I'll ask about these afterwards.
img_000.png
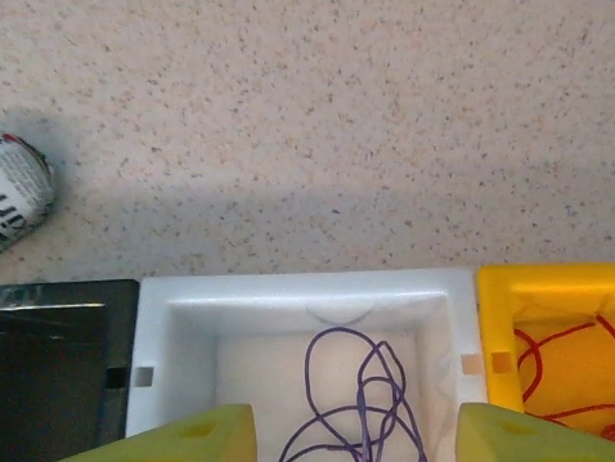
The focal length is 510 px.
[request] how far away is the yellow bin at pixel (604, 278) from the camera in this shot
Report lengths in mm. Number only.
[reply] 171
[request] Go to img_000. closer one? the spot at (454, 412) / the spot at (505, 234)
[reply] spot at (454, 412)
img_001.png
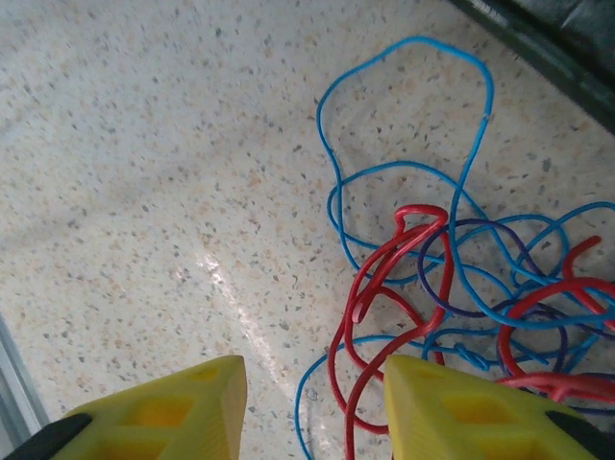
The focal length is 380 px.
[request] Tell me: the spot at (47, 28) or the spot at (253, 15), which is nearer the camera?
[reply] spot at (253, 15)
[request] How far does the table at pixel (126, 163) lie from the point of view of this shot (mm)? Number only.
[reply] 191
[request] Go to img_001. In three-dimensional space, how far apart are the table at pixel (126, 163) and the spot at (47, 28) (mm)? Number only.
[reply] 102
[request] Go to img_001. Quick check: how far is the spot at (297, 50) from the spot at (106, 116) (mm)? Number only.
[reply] 108
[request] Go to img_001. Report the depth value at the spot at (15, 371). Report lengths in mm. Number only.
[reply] 220
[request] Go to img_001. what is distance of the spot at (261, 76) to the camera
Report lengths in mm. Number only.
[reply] 172
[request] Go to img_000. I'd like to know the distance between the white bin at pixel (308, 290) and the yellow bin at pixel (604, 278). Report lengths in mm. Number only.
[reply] 106
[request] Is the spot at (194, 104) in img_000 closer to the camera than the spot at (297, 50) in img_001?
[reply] no
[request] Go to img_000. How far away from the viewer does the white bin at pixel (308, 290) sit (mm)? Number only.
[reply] 180
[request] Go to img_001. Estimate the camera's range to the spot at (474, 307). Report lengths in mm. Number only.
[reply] 140
